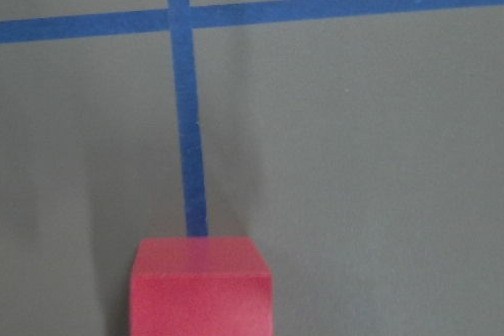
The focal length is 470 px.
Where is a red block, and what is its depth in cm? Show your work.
Position in the image: (202, 291)
Endpoints: (131, 292), (271, 292)
Apparent size = 271 - 131 = 140 px
True size ≈ 4.9 cm
Distance from the camera = focal length × true size / apparent size = 470 × 4.9 / 140 = 16.4 cm
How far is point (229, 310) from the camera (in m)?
0.163
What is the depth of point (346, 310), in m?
0.224
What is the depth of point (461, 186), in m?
0.225
